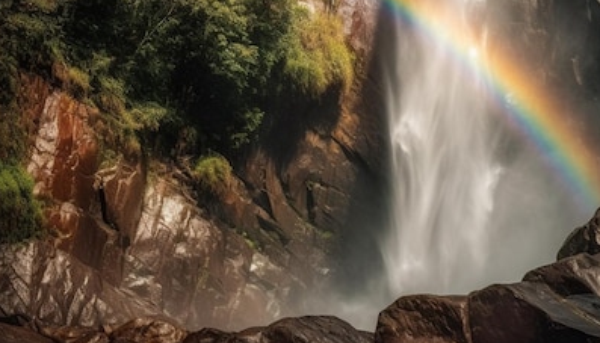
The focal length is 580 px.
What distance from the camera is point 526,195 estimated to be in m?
23.3

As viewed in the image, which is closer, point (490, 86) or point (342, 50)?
point (342, 50)

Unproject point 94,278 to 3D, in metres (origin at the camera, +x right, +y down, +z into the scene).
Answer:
(-3.91, 2.03, 11.42)

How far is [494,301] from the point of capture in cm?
992

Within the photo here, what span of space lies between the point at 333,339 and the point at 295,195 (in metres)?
8.86

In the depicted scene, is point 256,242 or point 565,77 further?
point 565,77

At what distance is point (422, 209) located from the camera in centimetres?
2150

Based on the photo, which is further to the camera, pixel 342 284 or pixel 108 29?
pixel 342 284

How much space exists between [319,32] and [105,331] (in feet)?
40.8

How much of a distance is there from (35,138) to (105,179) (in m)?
1.68

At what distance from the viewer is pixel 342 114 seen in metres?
20.3

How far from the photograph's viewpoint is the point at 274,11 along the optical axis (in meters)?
16.3

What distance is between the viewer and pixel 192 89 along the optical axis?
15760mm

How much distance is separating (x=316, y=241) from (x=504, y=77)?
39.8 ft

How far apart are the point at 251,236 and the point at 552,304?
28.7 feet

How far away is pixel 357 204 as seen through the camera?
1962 cm

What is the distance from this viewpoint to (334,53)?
19.3m

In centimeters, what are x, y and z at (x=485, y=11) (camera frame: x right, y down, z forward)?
(822, -707, 2517)

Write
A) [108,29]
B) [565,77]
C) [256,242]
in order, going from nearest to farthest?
[108,29] → [256,242] → [565,77]

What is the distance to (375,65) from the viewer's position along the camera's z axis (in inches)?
861

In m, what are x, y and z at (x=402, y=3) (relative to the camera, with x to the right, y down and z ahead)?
(4.30, -7.01, 23.92)

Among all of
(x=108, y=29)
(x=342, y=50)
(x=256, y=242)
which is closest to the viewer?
(x=108, y=29)

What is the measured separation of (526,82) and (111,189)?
60.6ft
